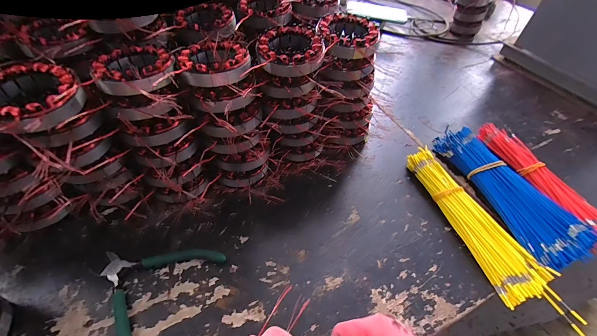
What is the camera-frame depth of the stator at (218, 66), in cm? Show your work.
Edge pixels: (178, 67), (250, 57)
True size parallel to the image plane ≈ 9.0 cm
Size in the image = √((250 − 178)² + (67 − 57)²) = 73 px
Focal length ≈ 280 px
Depth = focal length × true size ÷ size in the image = 280 × 9.0 ÷ 73 = 34.5 cm
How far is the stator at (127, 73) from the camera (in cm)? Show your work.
Edge pixels: (91, 76), (174, 61)
True size parallel to the image plane ≈ 9.6 cm
Size in the image = √((174 − 91)² + (76 − 61)²) = 84 px
Depth = focal length × true size ÷ size in the image = 280 × 9.6 ÷ 84 = 32.0 cm
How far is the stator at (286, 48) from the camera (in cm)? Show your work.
Edge pixels: (256, 50), (325, 50)
True size parallel to the image plane ≈ 9.1 cm
Size in the image = 325 − 256 = 69 px
Depth = focal length × true size ÷ size in the image = 280 × 9.1 ÷ 69 = 36.9 cm
